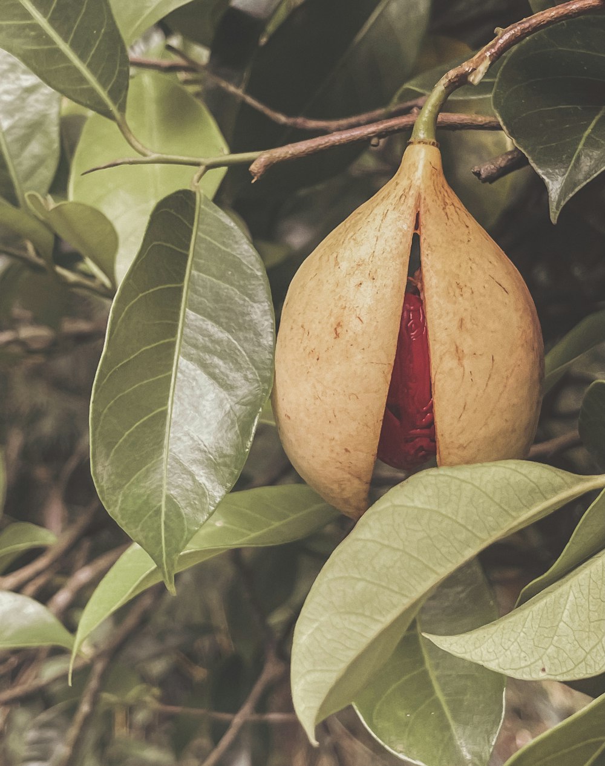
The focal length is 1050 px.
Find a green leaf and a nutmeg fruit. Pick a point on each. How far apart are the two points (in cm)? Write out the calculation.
Green leaf: at (179, 374), depth ≈ 22.1 cm
Nutmeg fruit: at (371, 328), depth ≈ 20.1 cm
Offset in the image plane ≈ 4.0 cm
Depth offset = 22.1 − 20.1 = 2.0 cm
Straight-line distance = √(offset in the image plane² + depth offset²) = √(4.0² + 2.0²) = 4.5 cm
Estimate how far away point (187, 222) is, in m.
0.230
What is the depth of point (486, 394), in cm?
20.1
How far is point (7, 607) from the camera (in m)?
0.298
